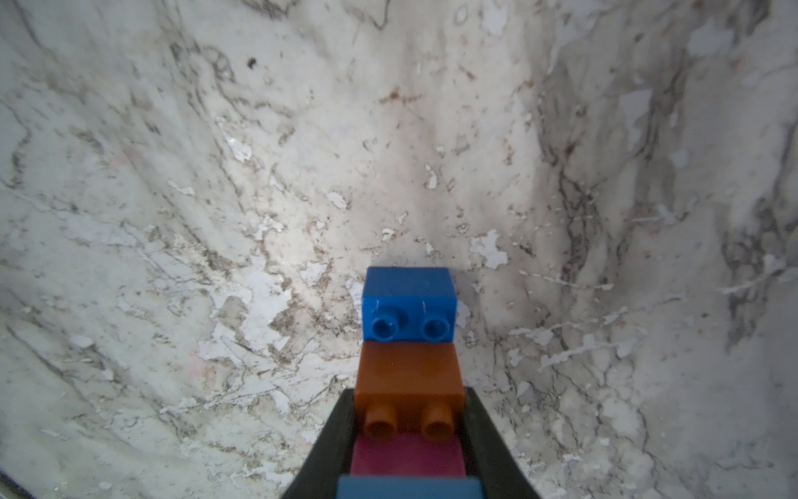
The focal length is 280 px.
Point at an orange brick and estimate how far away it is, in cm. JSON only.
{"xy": [408, 389], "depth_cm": 7.6}
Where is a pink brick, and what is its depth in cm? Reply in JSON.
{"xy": [405, 456], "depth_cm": 7.2}
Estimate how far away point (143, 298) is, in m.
0.11
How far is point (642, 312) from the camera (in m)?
0.12
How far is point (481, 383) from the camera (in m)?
0.13
